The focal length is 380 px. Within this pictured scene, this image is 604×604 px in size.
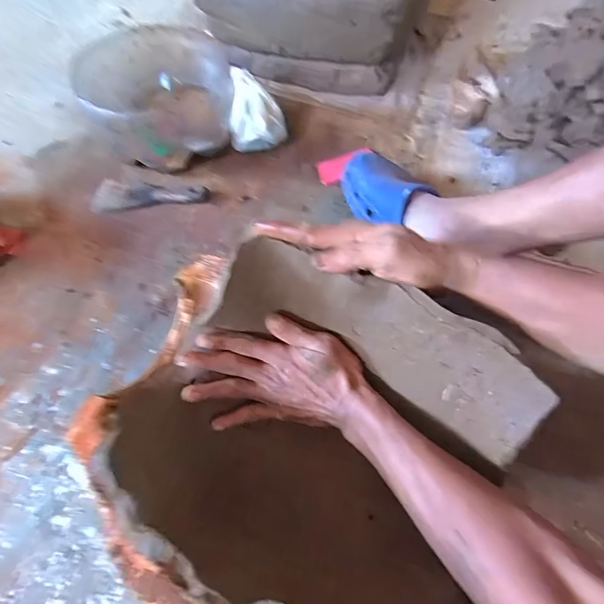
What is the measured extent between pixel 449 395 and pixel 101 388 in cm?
40.7

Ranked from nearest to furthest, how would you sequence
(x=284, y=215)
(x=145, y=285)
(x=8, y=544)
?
(x=8, y=544)
(x=145, y=285)
(x=284, y=215)

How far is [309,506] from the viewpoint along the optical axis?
1.205ft

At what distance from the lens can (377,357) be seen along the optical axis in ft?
1.245

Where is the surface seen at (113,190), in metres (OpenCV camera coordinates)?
(-0.309, -0.183, 0.622)

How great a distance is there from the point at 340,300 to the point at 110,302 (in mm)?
346

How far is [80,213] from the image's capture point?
23.75 inches

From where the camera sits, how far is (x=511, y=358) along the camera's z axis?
295mm

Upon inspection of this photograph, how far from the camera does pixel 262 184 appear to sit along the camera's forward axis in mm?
640

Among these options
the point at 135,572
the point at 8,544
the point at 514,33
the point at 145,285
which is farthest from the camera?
the point at 514,33

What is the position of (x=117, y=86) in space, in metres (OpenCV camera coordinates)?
(-0.334, -0.392, 0.688)

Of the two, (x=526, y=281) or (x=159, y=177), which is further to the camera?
(x=159, y=177)

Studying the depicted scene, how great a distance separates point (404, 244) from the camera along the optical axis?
1.007 feet

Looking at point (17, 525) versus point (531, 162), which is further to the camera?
point (531, 162)

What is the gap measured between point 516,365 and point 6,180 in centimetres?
78.7

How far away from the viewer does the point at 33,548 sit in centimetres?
39.1

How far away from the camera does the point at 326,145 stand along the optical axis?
693 millimetres

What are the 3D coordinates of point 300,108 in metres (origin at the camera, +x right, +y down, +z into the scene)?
(-0.003, -0.372, 0.731)

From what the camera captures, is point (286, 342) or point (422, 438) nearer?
point (422, 438)

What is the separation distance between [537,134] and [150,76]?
2.195 ft

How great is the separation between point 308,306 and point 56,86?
0.773m

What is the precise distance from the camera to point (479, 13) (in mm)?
854

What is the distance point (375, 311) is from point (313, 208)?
0.308 metres
